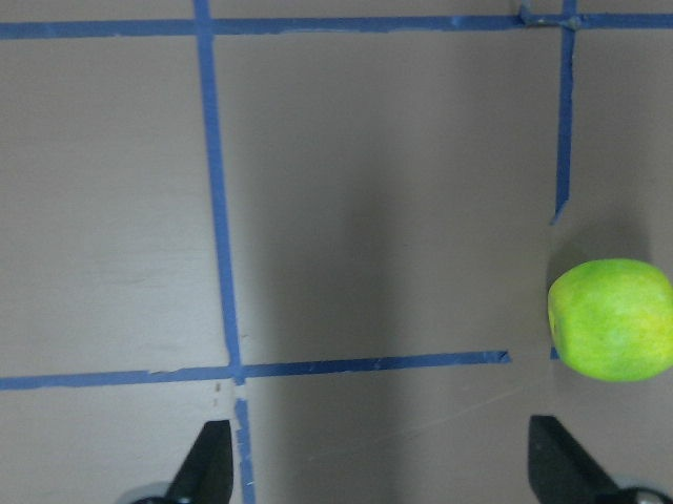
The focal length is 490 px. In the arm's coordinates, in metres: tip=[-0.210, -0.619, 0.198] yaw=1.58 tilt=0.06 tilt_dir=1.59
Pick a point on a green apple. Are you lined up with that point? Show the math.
Green apple: at (611, 305)
Where the gripper would land: (341, 303)
Gap right in the picture ~ 0.171 m
Gap up in the picture ~ 0.003 m
Picture right, in the arm's axes = (cos(yaw), sin(yaw)) = (cos(1.58), sin(1.58)) = (-0.009, 1.000)
Picture up, in the arm's axes = (-sin(yaw), cos(yaw)) = (-1.000, -0.009)
Move = gap right * picture right + gap up * picture up = 0.171 * (-0.009, 1.000) + 0.003 * (-1.000, -0.009) = (-0.005, 0.171) m
Goal = tip + move = (-0.210, -0.619) + (-0.005, 0.171) = (-0.215, -0.448) m
Length of the move = sqrt((-0.005)**2 + 0.171**2) = 0.171 m
Lined up (within 0.02 m)? 0.171 >= 0.02, so no
